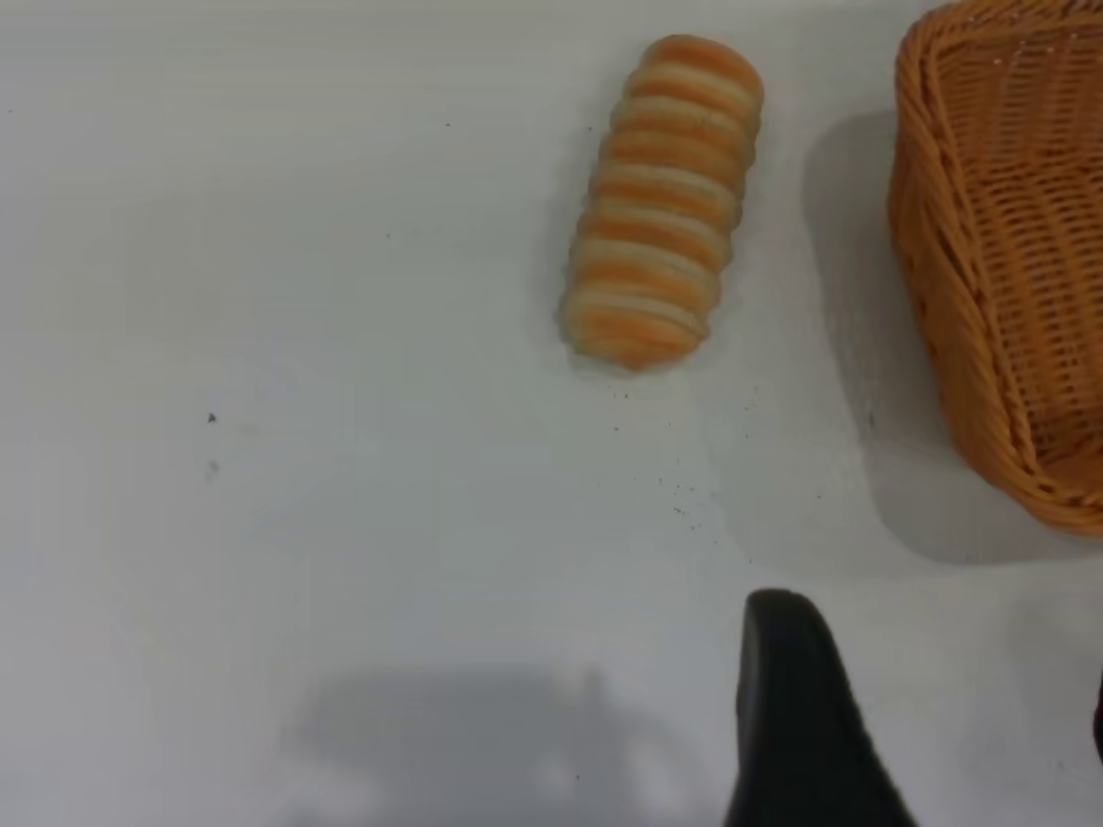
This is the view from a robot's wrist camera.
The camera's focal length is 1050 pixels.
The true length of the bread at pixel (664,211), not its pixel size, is 14 cm.
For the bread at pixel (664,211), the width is 6 cm.
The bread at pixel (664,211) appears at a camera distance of 42 cm.
